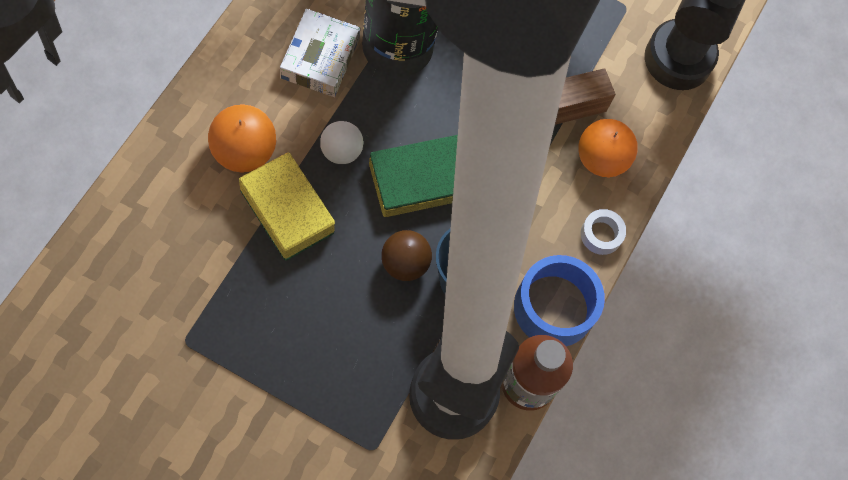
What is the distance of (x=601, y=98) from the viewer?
1.36 m

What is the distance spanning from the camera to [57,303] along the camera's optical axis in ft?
4.12

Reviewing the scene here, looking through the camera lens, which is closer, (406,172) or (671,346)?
(406,172)

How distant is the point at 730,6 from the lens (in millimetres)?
1275

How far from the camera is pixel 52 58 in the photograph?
1.00 meters

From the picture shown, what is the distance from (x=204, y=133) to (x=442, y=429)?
0.45m

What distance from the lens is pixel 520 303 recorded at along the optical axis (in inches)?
49.88

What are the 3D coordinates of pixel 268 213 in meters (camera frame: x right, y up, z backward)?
(-0.173, 0.030, -1.277)

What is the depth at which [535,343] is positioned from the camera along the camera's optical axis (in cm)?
118.6

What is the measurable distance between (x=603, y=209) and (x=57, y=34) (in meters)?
0.65

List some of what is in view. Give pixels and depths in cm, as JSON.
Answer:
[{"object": "sponge", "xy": [414, 175], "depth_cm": 131.6}]

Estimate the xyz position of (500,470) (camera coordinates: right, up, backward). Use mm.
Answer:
(83, -249, -1239)

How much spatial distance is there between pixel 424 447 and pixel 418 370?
0.09 m

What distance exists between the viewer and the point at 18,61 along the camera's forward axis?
2.38 m

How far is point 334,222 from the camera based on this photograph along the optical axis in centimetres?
128.3

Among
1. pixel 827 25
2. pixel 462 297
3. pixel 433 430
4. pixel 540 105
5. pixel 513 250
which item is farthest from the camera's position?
pixel 827 25

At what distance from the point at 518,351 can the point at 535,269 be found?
0.12 meters

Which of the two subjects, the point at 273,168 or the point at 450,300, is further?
the point at 273,168
